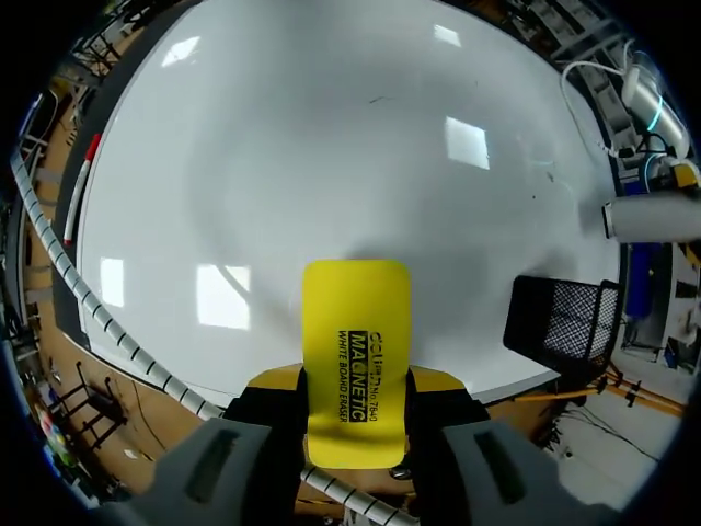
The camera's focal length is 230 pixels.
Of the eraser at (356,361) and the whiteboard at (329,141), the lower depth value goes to the eraser.
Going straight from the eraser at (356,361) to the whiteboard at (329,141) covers 150 millimeters.
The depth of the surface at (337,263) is 94 millimeters.
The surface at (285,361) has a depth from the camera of 157 millimeters.
